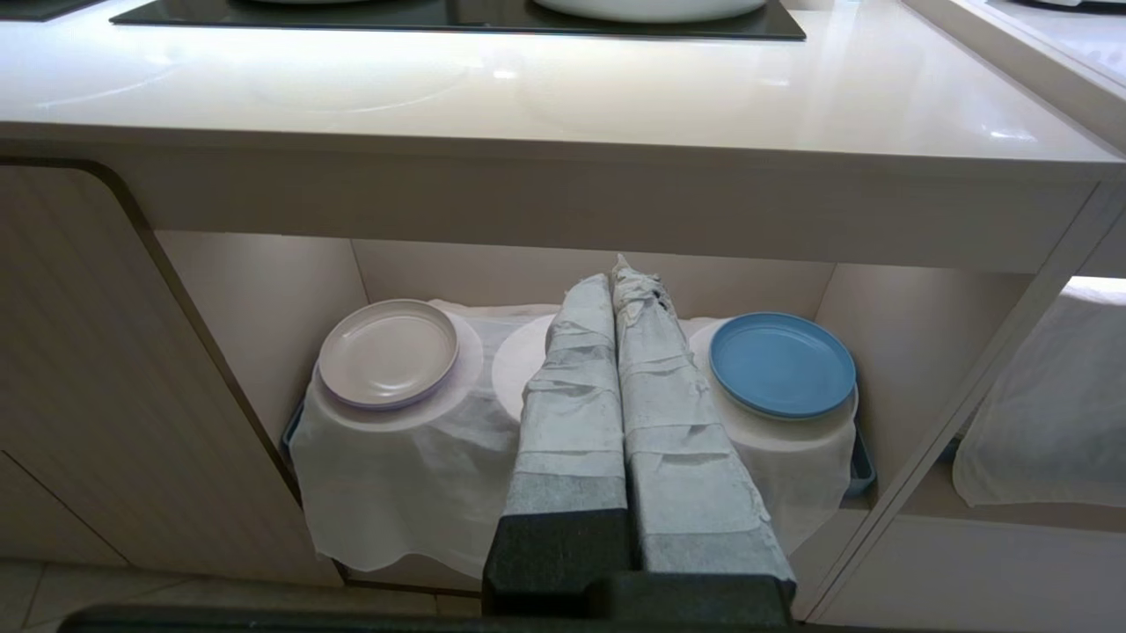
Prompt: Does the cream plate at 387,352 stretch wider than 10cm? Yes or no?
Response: yes

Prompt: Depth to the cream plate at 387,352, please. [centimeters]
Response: 81.4cm

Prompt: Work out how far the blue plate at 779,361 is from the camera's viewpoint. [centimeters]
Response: 80.1cm

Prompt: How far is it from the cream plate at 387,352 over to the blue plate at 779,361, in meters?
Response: 0.557m

